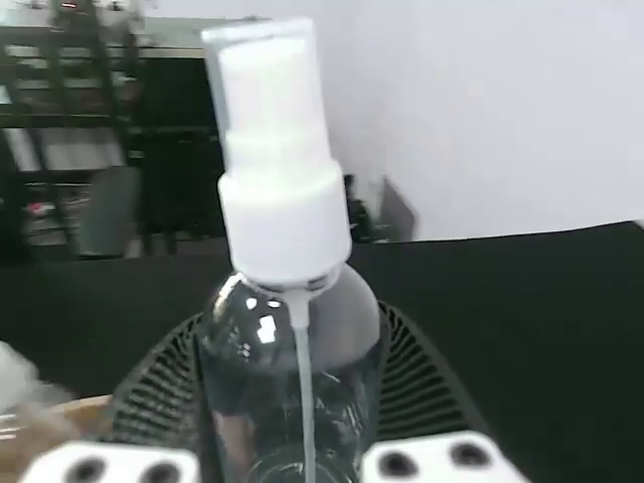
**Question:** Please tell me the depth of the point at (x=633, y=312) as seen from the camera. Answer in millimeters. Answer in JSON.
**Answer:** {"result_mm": 343}

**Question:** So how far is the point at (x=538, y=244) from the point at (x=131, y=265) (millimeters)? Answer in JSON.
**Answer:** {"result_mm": 367}

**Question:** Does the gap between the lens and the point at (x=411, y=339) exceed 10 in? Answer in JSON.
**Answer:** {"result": false}

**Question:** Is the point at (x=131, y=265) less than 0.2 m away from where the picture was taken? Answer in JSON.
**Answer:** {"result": false}

